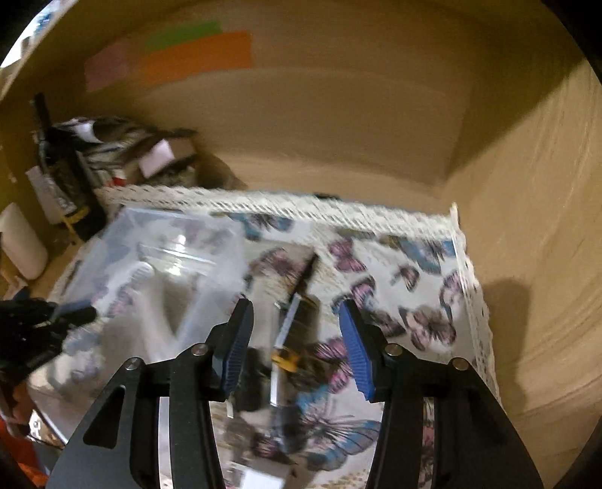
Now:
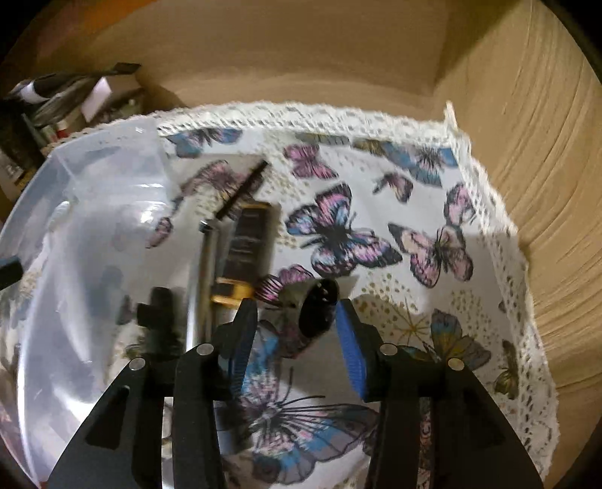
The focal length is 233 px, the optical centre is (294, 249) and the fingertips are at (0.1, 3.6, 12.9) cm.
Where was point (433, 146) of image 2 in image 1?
[438, 239]
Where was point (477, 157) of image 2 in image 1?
[468, 254]
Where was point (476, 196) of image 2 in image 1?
[465, 282]
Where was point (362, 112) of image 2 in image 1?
[386, 210]
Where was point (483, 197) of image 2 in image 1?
[469, 284]
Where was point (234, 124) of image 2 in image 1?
[287, 213]
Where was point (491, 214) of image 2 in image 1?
[473, 298]
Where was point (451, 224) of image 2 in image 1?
[443, 304]
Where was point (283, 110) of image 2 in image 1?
[326, 206]
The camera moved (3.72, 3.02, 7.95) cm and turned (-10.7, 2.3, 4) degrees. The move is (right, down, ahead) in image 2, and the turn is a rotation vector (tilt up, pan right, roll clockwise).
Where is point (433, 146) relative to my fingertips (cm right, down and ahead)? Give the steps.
Same point in image 1: (438, 239)
Lens distortion: too large to triangulate
Depth by eye ~ 20.2 cm
Right of the camera ~ 15.0 cm
Down from the camera ~ -11.2 cm
From the fingertips = (right, down, depth) - fingertips = (15.0, -11.2, 20.2) - (0.1, 3.6, 12.9) = (14.9, -14.8, 7.3) cm
Would the fingertips close on that exact spot? no
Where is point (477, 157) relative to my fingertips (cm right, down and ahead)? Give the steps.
Same point in image 1: (468, 254)
Lens distortion: too large to triangulate
Depth by eye ~ 15.5 cm
Right of the camera ~ 17.2 cm
Down from the camera ~ -8.7 cm
From the fingertips = (right, down, depth) - fingertips = (17.2, -8.7, 15.5) - (0.1, 3.6, 12.9) = (17.1, -12.3, 2.6) cm
Would the fingertips close on that exact spot? no
